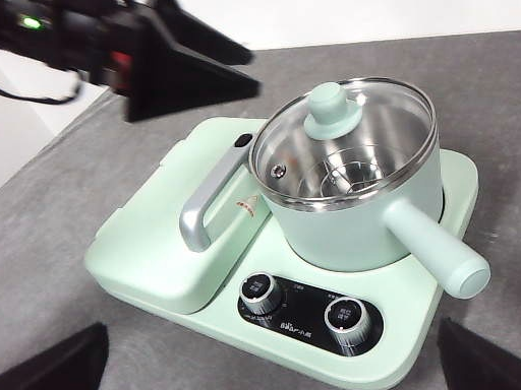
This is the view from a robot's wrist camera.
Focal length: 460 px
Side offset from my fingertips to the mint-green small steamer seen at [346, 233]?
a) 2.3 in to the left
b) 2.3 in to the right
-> b) 2.3 in to the right
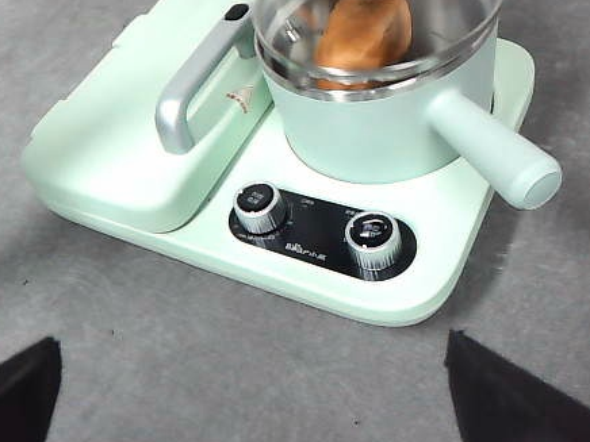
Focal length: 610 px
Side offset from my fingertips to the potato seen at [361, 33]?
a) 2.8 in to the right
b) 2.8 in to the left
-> a) 2.8 in to the right
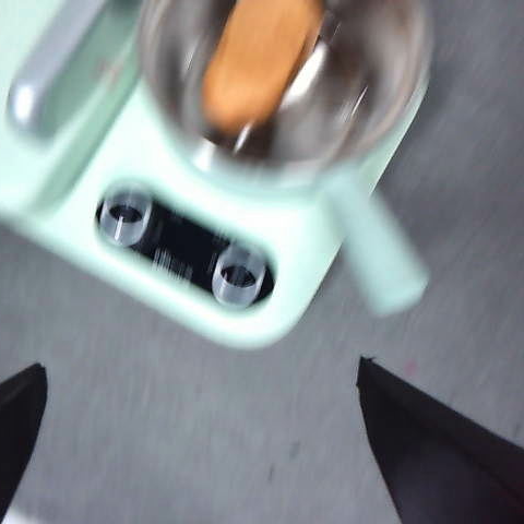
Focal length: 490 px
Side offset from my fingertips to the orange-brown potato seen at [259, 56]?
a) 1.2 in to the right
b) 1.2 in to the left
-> a) 1.2 in to the right
